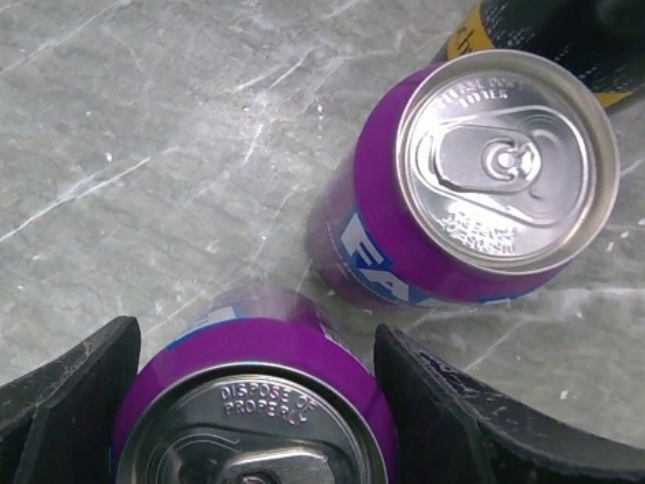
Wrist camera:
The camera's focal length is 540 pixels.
How far is the beverage at [611, 8] from the end of the gripper fingers in meters? Answer: 0.112
Which way is the purple can at [256, 438] from the fingertips, left or right, and how far in meters? Answer: 0.002 to the left
